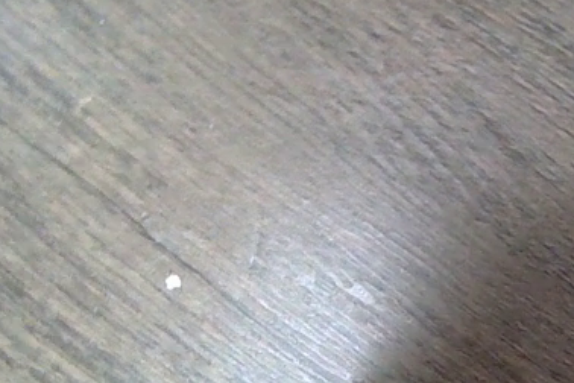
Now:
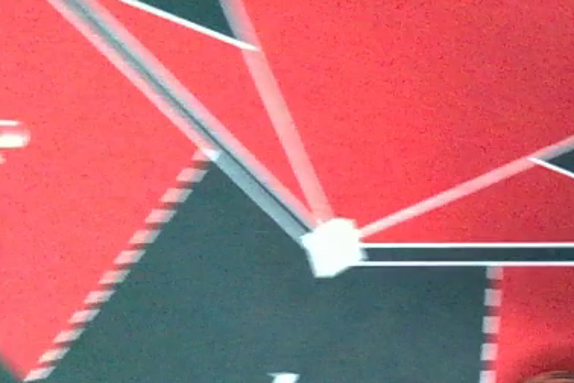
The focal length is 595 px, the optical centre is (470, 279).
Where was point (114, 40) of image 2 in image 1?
out of view
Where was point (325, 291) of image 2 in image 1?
out of view
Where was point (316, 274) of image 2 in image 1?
out of view
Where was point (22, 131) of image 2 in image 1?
out of view
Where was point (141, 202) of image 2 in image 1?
out of view
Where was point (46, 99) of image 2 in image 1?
out of view
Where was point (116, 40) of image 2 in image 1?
out of view
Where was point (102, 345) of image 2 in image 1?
out of view
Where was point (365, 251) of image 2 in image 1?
out of view
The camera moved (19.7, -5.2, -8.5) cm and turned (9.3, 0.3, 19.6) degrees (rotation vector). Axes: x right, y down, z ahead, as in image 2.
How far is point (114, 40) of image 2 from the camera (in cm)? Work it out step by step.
Match in image 1: out of view, so can't triangulate
Depth ≈ 16.8 cm
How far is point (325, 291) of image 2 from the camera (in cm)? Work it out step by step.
Match in image 1: out of view, so can't triangulate
Depth ≈ 16.8 cm
